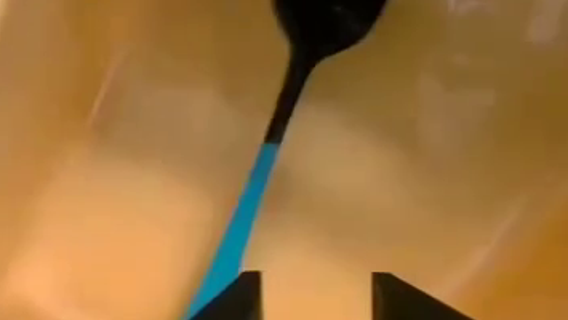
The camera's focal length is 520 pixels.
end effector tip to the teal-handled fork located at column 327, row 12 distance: 0.062 metres
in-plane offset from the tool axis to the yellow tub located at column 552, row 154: 0.062 metres right / 0.021 metres up
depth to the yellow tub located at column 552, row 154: 0.133 metres
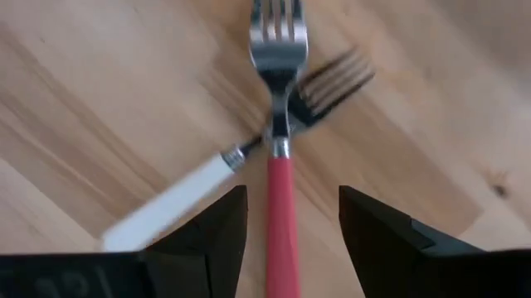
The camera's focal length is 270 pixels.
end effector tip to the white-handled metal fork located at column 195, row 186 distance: 0.061 metres
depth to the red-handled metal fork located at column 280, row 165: 0.142 metres
